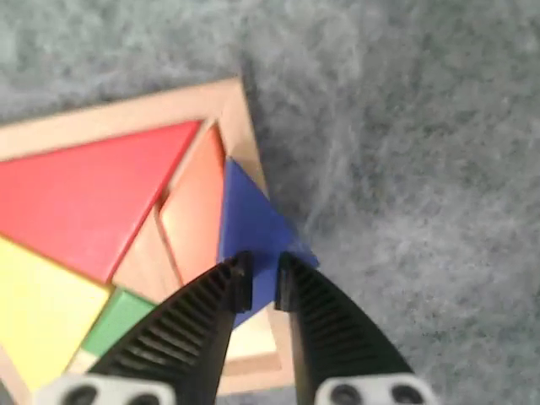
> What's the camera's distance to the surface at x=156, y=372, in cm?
7.8 centimeters
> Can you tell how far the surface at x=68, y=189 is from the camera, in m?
0.121 meters
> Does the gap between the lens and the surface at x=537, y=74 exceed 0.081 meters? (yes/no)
Yes
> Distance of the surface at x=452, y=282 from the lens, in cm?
14.1 centimeters
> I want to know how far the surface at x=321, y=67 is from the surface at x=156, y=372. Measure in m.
0.092 meters
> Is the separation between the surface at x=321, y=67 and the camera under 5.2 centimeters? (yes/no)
No
